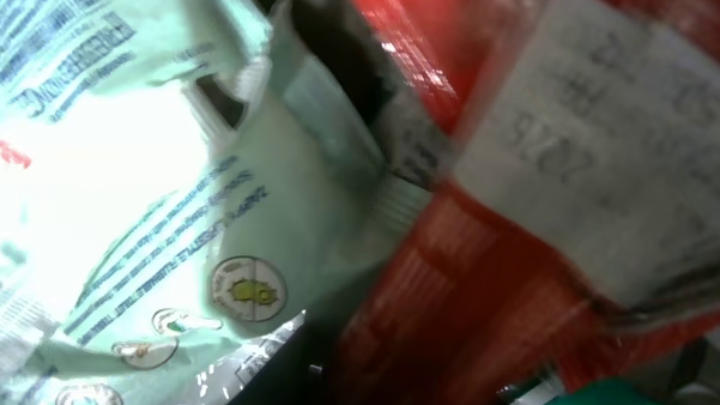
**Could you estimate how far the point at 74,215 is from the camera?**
2.5 inches

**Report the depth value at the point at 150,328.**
2.6 inches

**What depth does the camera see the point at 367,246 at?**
2.7 inches

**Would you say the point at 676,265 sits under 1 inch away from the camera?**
No

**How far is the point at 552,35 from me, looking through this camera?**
1.9 inches

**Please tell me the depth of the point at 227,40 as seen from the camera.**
2.4 inches

